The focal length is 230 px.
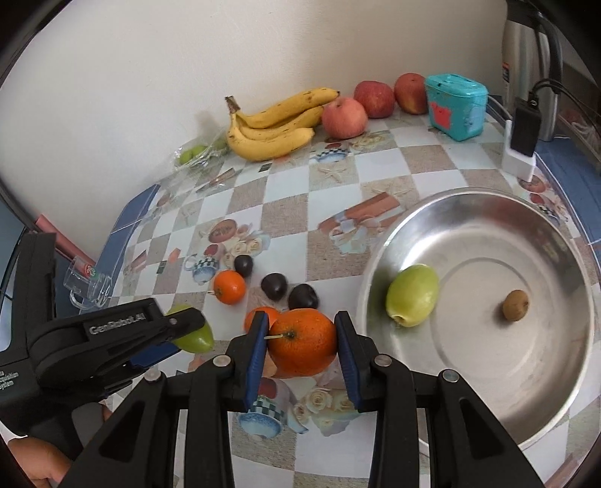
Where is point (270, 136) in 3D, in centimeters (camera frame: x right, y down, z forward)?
(-5.4, -19.6, 38.6)

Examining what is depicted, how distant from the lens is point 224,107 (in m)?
0.439

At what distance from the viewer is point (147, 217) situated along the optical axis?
485 mm

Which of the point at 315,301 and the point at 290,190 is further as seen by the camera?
the point at 290,190

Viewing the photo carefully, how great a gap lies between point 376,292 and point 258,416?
154mm

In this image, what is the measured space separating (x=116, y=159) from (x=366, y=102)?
73.2 centimetres

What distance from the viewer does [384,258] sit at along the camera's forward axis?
0.181 meters

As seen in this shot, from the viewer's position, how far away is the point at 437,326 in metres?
0.158

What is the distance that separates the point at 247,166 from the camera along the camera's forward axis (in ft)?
1.334

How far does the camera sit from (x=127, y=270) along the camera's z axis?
39.5cm

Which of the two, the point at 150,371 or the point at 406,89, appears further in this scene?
the point at 406,89

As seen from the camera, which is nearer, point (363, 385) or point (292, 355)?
point (363, 385)

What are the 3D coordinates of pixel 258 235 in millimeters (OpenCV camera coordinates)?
(-54, -11, 291)

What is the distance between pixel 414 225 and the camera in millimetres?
190

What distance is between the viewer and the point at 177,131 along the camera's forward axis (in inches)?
19.16

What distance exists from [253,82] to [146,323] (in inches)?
18.92

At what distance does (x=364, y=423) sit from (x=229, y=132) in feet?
1.578

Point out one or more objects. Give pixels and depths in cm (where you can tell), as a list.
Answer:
- box (456, 106): 21.8 cm
- lime-green fruit (411, 296): 15.0 cm
- silver bowl (556, 239)
- bright orange tangerine (301, 348): 9.9 cm
